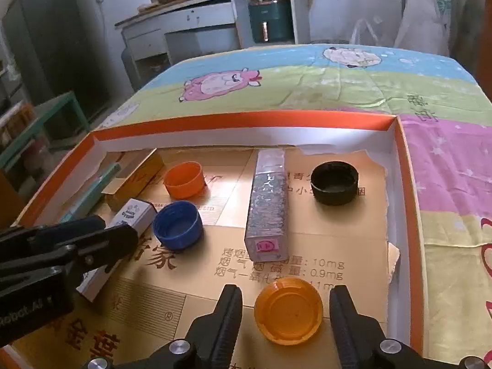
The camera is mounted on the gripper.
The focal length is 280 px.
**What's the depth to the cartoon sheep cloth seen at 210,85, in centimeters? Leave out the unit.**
34.9

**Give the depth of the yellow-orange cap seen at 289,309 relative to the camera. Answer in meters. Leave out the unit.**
0.122

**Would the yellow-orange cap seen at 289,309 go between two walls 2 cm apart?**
no

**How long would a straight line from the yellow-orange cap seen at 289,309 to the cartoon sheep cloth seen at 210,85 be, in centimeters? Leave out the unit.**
33.6

